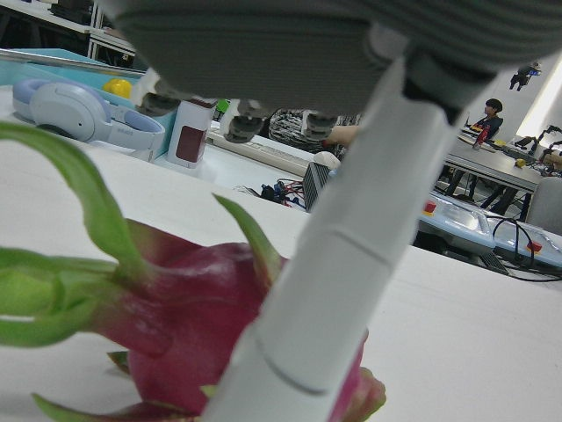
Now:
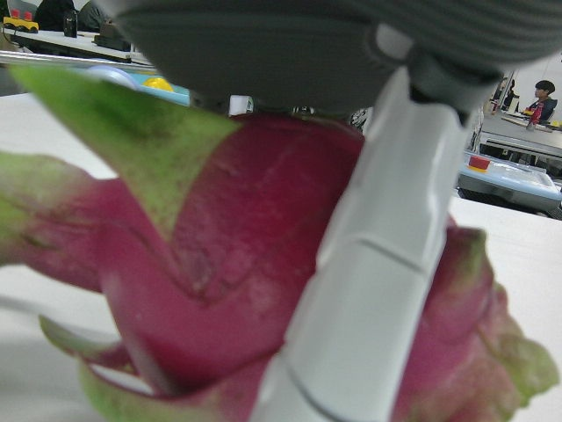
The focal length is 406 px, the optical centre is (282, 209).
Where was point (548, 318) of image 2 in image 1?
[469, 388]
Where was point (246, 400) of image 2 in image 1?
out of view
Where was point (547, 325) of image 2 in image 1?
[468, 396]
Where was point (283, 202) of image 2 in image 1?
out of view
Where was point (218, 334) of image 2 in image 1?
out of view
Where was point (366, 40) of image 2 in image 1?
on the gripper
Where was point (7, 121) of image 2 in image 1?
out of view
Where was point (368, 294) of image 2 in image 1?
out of view
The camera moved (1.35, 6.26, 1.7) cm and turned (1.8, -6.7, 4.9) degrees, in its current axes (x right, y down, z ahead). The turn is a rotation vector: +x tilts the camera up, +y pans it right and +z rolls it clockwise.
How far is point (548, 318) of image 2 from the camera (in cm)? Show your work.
In image 1: (469, 388)
Lens distortion: small
Without the rotation = (469, 388) rotated by (-1.8, 6.7, -4.9) degrees = (550, 396)
Shift in y = 396 − 318 = 78 px
Pixels from centre = 396 − 209 = 187 px
Depth = (focal length × move down − pixels from centre × move ahead) ÷ shift = (406 × 6.26 − 187 × 1.7) ÷ 78 = (2541.56 − 317.9) ÷ 78 = 2223.66 ÷ 78 = 28.5 cm
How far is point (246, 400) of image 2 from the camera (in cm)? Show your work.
In image 1: out of view, so can't triangulate
Depth by eye ≈ 7.9 cm
